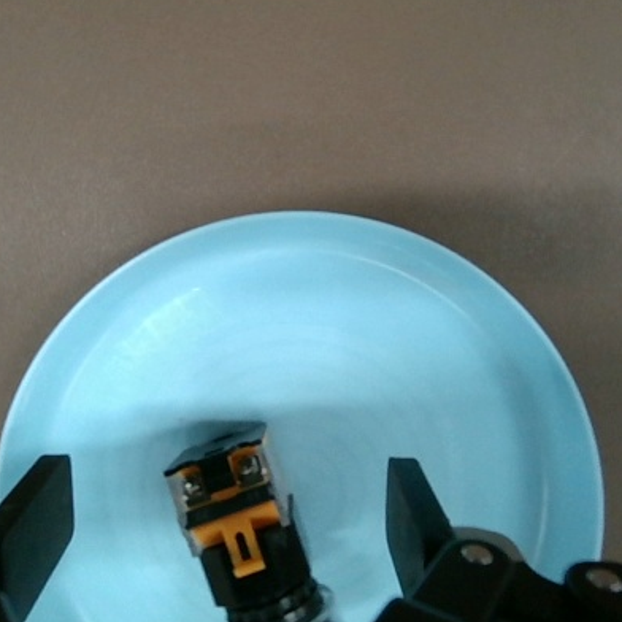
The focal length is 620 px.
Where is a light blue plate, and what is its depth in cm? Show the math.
Location: (334, 329)
Edges: (3, 431), (587, 418)
Size in pixels = √((587 - 3)² + (431 - 418)²) = 584 px
Physical size ≈ 17.6 cm
Depth = focal length × physical size / size in pixels = 620 × 17.6 / 584 = 18.7 cm
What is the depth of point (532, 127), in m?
0.201
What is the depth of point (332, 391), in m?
0.202
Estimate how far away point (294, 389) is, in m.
0.202
